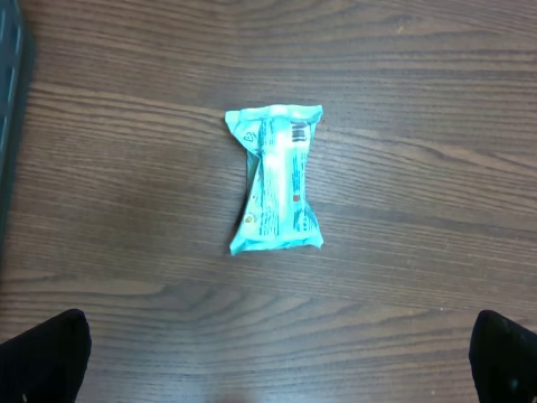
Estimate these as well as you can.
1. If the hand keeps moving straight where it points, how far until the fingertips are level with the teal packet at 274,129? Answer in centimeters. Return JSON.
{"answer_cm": 22.9}
